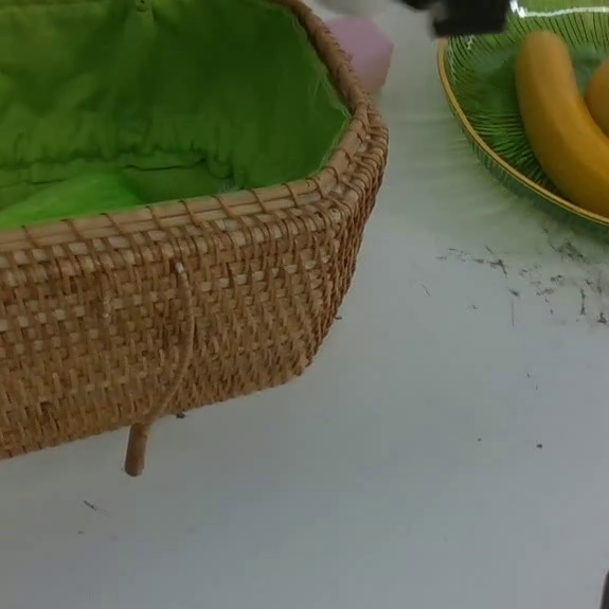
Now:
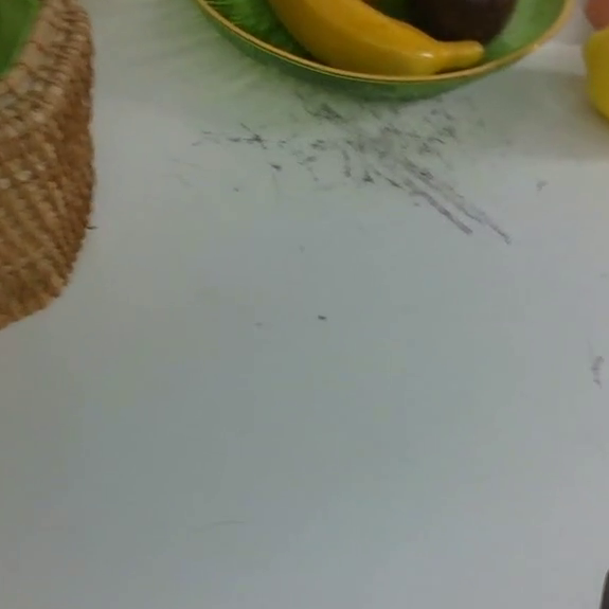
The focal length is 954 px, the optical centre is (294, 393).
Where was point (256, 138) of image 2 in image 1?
[499, 262]
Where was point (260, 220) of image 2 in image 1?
[491, 340]
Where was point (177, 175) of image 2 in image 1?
[421, 284]
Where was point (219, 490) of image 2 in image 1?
[416, 588]
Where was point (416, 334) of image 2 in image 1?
out of view
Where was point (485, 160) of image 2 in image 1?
out of view
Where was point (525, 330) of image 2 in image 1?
out of view
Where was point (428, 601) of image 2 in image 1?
out of view
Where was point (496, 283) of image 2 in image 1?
out of view
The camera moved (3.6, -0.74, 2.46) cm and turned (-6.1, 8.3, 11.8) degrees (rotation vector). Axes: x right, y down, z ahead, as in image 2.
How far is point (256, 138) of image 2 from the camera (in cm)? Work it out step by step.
Match in image 1: (499, 262)
Lens distortion: small
With the camera's turn undone = (499, 262) rotated by (6.1, -8.3, -11.8) degrees = (320, 135)
Shift in x = 320 - 256 = 64 px
Pixels from centre = 320 - 294 = 26 px
Depth = (focal length · move right - pixels from centre · move ahead) / shift = (954 · 3.6 - 26 · 2.46) / 64 = (3434.4 - 63.96) / 64 = 3370.44 / 64 = 52.7 cm
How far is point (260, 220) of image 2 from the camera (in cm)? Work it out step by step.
Match in image 1: (491, 340)
Lens distortion: small
With the camera's turn undone = (491, 340) rotated by (6.1, -8.3, -11.8) degrees = (327, 214)
Shift in x = 327 - 260 = 67 px
Pixels from centre = 327 - 294 = 33 px
Depth = (focal length · move right - pixels from centre · move ahead) / shift = (954 · 3.6 - 33 · 2.46) / 67 = (3434.4 - 81.18) / 67 = 3353.22 / 67 = 50.0 cm
